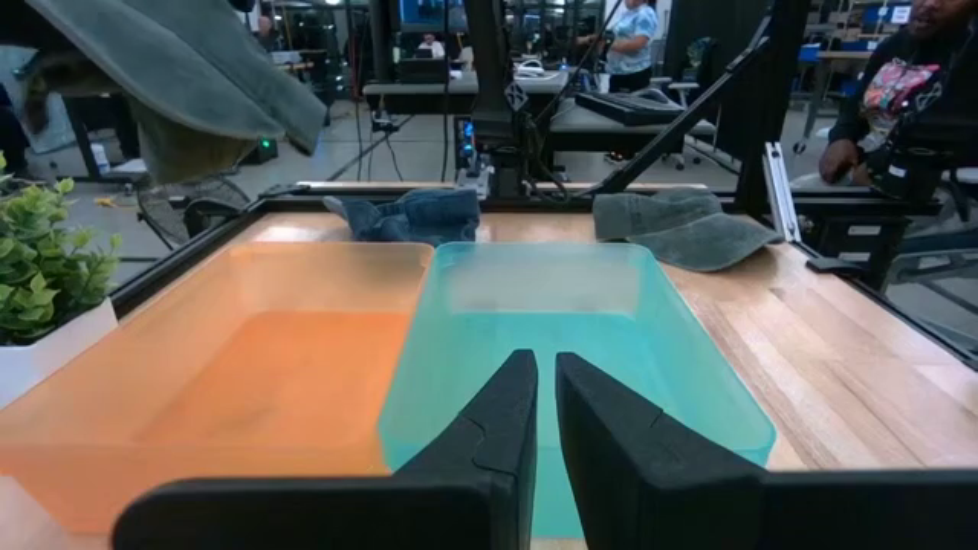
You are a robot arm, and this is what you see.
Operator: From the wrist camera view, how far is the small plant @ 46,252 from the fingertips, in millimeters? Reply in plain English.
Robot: The small plant @ 46,252 sits 347 mm from the gripper's fingertips.
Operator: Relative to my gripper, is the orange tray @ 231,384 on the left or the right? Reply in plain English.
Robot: In the photo, the orange tray @ 231,384 is found to the left of the gripper.
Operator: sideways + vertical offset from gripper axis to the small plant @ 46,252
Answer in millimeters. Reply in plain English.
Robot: In the tool frame, pointing the fingers straight at the small plant @ 46,252 calls for a shift of 287 mm left and 32 mm down.
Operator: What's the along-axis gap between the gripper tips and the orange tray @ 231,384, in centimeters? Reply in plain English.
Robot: The along-axis distance from the fingertips to the orange tray @ 231,384 works out to 22.9 cm.
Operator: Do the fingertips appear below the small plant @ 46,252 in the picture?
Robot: Yes.
